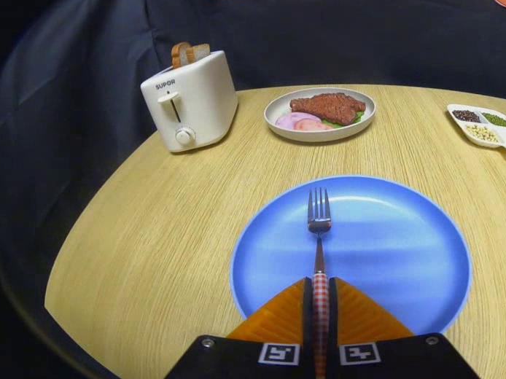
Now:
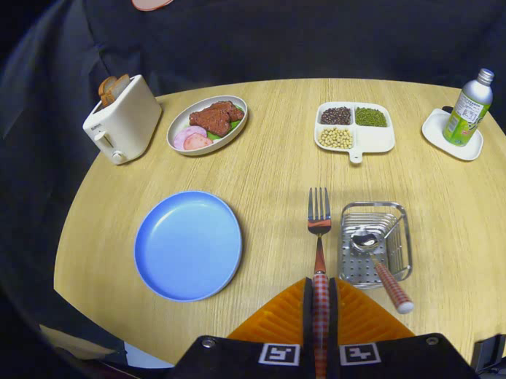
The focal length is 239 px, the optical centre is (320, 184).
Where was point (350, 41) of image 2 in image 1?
[443, 53]
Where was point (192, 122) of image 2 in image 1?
[296, 109]
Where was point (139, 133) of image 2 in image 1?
[220, 111]
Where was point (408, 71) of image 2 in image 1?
[490, 89]
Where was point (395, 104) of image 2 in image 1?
[502, 113]
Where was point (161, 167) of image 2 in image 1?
[256, 157]
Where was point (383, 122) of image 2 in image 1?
out of view
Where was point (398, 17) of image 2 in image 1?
[482, 34]
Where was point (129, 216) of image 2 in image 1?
[199, 220]
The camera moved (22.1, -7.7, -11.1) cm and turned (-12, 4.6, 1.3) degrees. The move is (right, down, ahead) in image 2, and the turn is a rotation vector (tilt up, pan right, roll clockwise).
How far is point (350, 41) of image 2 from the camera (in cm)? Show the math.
In image 1: (443, 53)
Lens distortion: too large to triangulate
Estimated depth ≈ 55.6 cm
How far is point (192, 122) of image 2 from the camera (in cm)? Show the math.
In image 1: (296, 109)
Lens distortion: too large to triangulate
Estimated depth ≈ 48.7 cm
